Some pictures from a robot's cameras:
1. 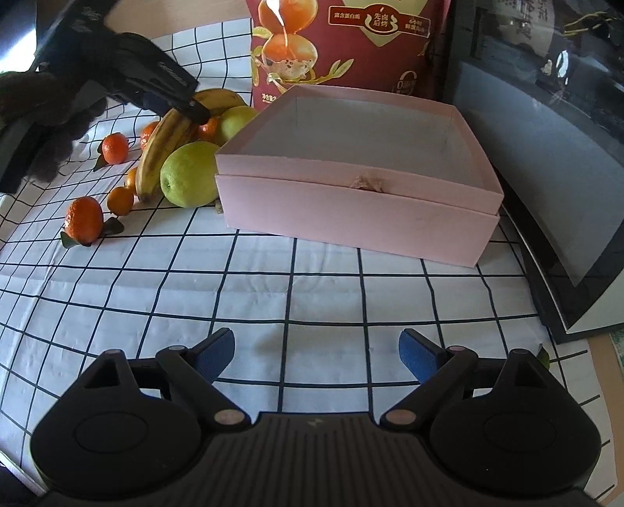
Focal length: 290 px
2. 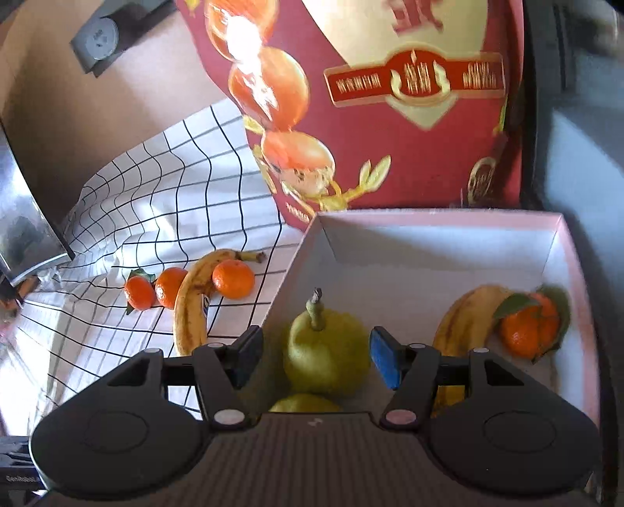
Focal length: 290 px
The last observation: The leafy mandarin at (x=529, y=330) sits 14 centimetres from the camera.
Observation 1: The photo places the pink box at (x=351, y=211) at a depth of 19 centimetres.
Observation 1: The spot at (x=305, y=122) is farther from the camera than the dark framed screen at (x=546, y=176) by 16 centimetres.
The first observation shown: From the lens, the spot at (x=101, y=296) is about 18 centimetres away.
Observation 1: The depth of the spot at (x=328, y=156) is 30 centimetres.
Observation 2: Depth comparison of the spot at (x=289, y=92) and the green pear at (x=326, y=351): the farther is the spot at (x=289, y=92).
